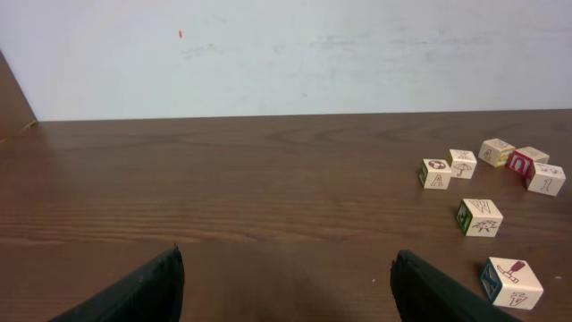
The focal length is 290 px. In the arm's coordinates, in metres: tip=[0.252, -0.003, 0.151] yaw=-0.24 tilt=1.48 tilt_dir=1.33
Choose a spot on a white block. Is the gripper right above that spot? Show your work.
White block: at (511, 284)
Spot straight below the gripper: below the picture
Gap right in the picture ~ 0.182 m
Gap up in the picture ~ 0.085 m
Picture right, in the arm's axes = (cos(yaw), sin(yaw)) = (cos(-0.24), sin(-0.24)) = (0.971, -0.238)
Picture up, in the arm's axes = (-sin(yaw), cos(yaw)) = (0.238, 0.971)
Move = gap right * picture right + gap up * picture up = 0.182 * (0.971, -0.238) + 0.085 * (0.238, 0.971) = (0.197, 0.039) m
Goal = tip + move = (0.252, -0.003) + (0.197, 0.039) = (0.449, 0.036) m
Length of the move = sqrt(0.197**2 + 0.039**2) = 0.201 m
Lined up (within 0.02 m)? 0.201 >= 0.02, so no
